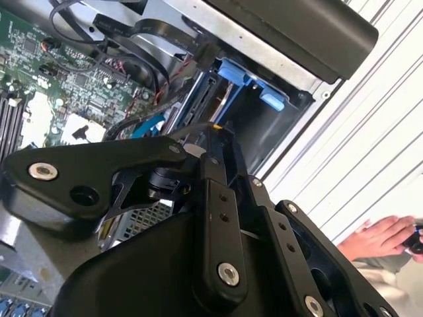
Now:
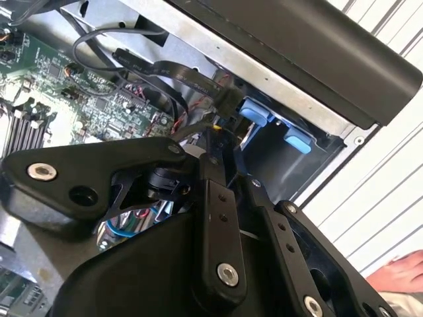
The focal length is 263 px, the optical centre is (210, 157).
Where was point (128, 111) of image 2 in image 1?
[109, 86]
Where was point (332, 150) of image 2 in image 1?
[302, 107]
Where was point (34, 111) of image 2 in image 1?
[11, 89]
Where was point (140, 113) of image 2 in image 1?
[121, 89]
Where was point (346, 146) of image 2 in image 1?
[314, 100]
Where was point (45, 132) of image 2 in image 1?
[24, 111]
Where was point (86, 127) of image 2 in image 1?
[67, 104]
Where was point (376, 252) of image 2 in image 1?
[349, 217]
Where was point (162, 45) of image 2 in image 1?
[141, 13]
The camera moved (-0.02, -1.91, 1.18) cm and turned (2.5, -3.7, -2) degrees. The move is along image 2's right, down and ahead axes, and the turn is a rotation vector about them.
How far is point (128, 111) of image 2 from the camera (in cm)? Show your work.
In image 1: (109, 86)
Lens distortion: small
Without the rotation = (109, 86) rotated by (-2.5, 3.7, 2) degrees = (131, 97)
Disparity in y = 97 - 111 = -14 px
Pixels from centre = 97 - 157 = -60 px
Depth = (focal length * move down - pixels from centre * move ahead) / disparity = (263 * (-1.91) - (-60) * 1.18) / (-14) = (-502.33 - (-70.8)) / (-14) = -431.53 / (-14) = 30.8 cm
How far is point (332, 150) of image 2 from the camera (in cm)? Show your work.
In image 1: (302, 107)
Lens distortion: small
Without the rotation = (302, 107) rotated by (-2.5, 3.7, 2) degrees = (322, 121)
Disparity in y = 121 - 150 = -29 px
Pixels from centre = 121 - 157 = -36 px
Depth = (focal length * move down - pixels from centre * move ahead) / disparity = (263 * (-1.91) - (-36) * 1.18) / (-29) = (-502.33 - (-42.48)) / (-29) = -459.85 / (-29) = 15.9 cm
